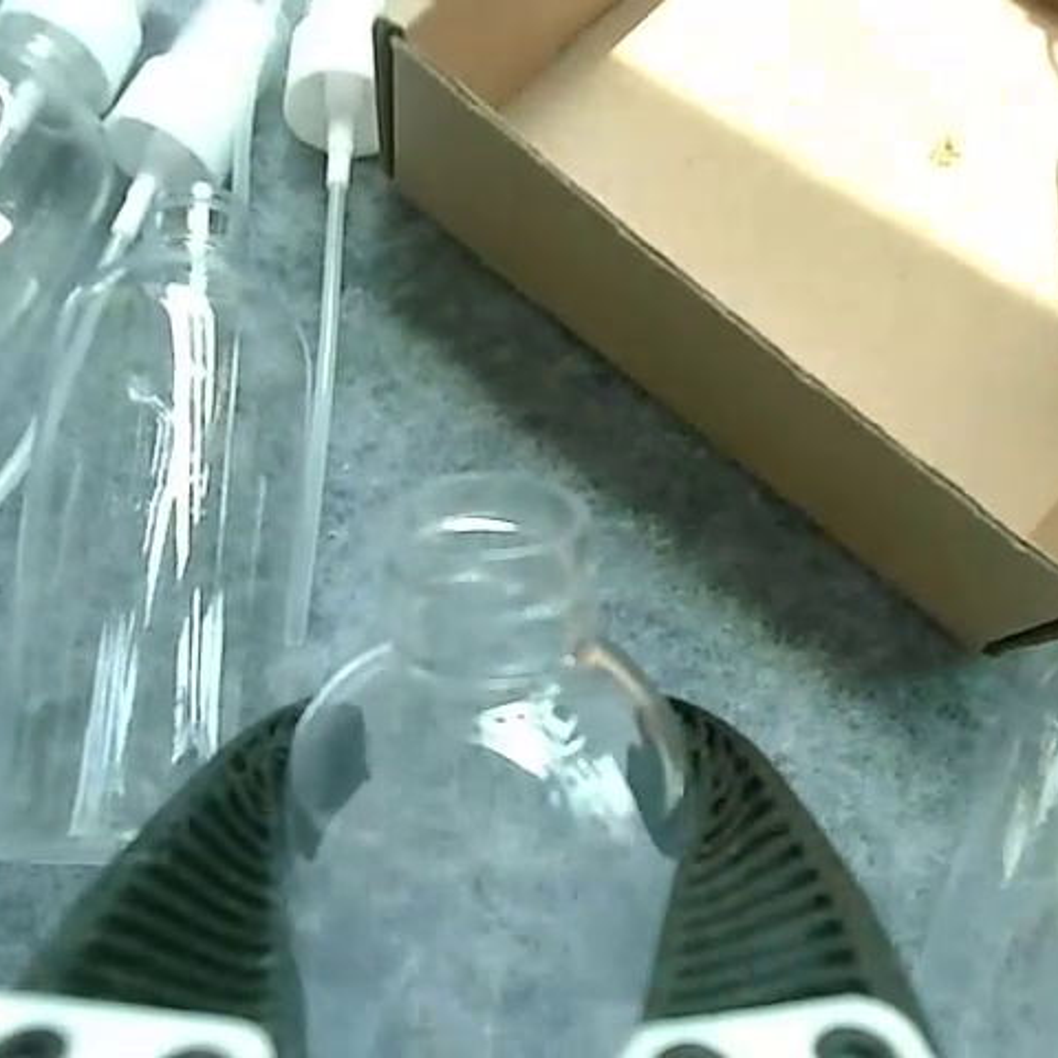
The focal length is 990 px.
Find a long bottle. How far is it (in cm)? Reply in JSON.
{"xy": [170, 424], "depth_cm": 18.1}
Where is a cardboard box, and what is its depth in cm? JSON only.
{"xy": [783, 208], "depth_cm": 21.1}
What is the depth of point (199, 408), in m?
0.183
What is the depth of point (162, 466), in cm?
17.9
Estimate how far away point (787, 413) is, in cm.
16.4
